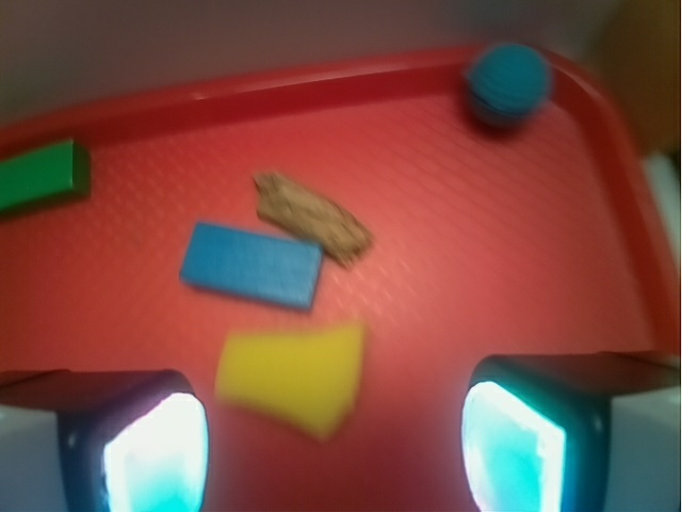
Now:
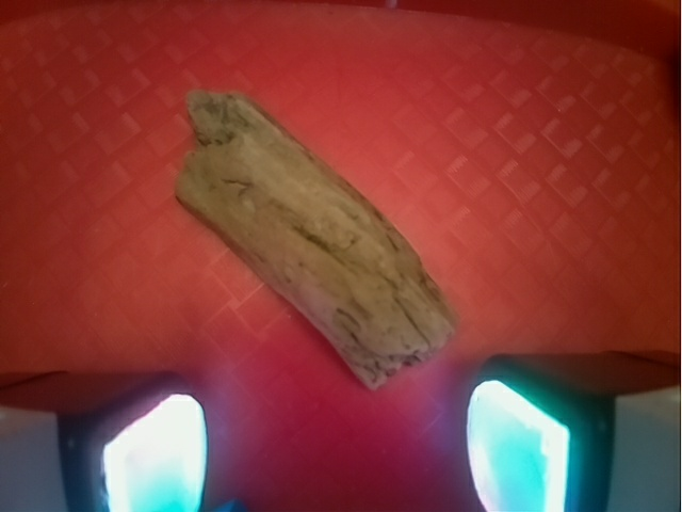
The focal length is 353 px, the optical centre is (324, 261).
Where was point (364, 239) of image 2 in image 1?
[329, 211]
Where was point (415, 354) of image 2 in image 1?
[357, 249]
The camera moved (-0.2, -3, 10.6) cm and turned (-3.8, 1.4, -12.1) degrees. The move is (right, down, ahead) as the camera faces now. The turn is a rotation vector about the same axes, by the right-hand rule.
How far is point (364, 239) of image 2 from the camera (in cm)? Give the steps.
In image 1: (329, 211)
Lens distortion: small
With the camera's turn undone = (329, 211) rotated by (3.8, -1.4, 12.1) degrees = (333, 188)
Shift in y = 188 - 239 = -51 px
Pixels from centre = 188 - 261 = -73 px
Depth = (focal length · move down - pixels from centre · move ahead) / shift = (353 · (-3) - (-73) · 10.6) / (-51) = (-1059 - (-773.8)) / (-51) = -285.2 / (-51) = 5.6 cm
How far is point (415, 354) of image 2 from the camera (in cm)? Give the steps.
In image 1: (357, 249)
Lens distortion: small
With the camera's turn undone = (357, 249) rotated by (3.8, -1.4, 12.1) degrees = (353, 232)
Shift in y = 232 - 354 = -122 px
Pixels from centre = 232 - 261 = -29 px
Depth = (focal length · move down - pixels from centre · move ahead) / shift = (353 · (-3) - (-29) · 10.6) / (-122) = (-1059 - (-307.4)) / (-122) = -751.6 / (-122) = 6.2 cm
